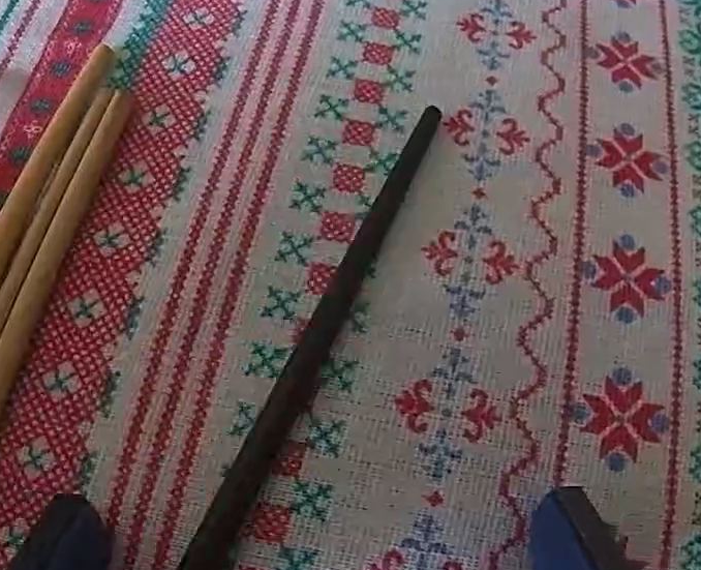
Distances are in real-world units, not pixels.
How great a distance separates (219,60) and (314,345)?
0.070 m

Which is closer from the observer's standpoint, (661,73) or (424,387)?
(424,387)

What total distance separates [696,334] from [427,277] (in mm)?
54

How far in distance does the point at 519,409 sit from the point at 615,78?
0.084 metres

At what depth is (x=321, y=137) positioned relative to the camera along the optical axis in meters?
0.154

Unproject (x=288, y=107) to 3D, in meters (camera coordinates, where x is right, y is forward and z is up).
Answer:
(-0.013, 0.156, 0.037)

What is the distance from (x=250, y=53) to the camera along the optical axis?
16.3cm

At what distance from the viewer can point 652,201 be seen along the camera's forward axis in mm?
151

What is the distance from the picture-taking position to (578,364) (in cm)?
13.5

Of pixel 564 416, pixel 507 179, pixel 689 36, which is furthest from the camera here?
pixel 689 36

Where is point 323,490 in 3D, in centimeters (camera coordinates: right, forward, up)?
(-0.4, 12.3, -3.4)

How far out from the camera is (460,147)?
0.154 m

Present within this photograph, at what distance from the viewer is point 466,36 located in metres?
0.168

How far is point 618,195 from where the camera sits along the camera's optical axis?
0.151m

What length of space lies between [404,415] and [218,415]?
0.032m

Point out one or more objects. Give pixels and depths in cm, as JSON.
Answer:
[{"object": "single black chopstick", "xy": [292, 376], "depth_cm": 13.1}]

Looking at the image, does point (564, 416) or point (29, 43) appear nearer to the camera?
point (564, 416)

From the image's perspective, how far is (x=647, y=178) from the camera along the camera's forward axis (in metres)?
0.154
